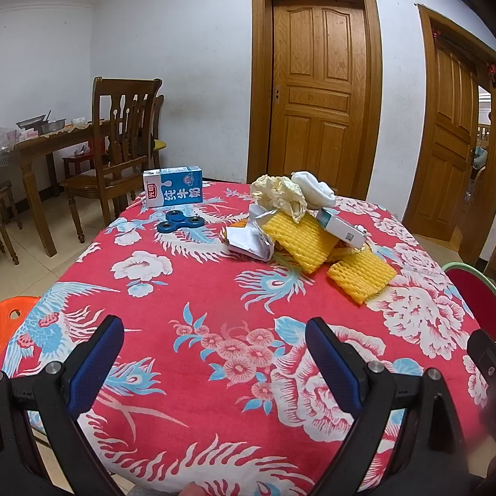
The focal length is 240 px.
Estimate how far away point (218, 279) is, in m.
0.25
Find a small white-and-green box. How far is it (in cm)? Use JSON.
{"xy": [343, 227], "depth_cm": 22.6}
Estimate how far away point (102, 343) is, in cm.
8.4
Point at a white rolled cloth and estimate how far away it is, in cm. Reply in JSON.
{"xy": [313, 188], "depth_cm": 25.4}
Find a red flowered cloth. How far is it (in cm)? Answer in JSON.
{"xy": [181, 305], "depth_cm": 22.1}
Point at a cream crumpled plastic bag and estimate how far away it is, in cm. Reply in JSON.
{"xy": [279, 192], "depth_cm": 26.3}
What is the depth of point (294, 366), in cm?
16.2
